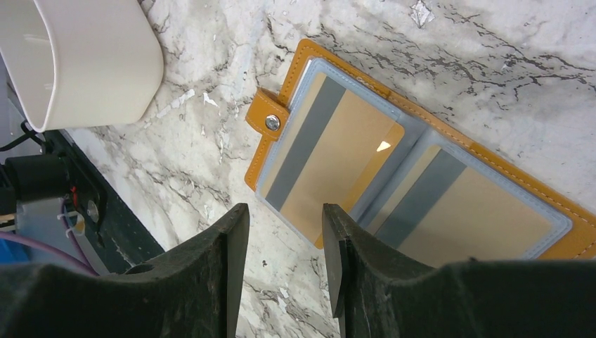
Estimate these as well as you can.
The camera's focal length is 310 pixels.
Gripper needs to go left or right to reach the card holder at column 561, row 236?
Right
